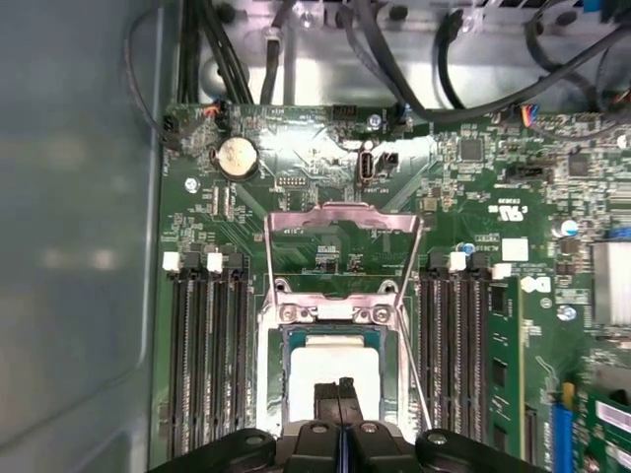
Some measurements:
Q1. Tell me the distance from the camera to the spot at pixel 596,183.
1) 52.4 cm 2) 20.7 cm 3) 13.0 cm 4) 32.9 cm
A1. 2) 20.7 cm

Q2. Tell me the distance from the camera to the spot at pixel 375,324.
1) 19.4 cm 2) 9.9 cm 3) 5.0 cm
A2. 1) 19.4 cm

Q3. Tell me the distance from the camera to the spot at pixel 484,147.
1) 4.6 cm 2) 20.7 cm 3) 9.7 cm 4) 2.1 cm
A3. 2) 20.7 cm

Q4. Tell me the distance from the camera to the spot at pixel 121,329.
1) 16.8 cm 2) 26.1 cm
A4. 1) 16.8 cm

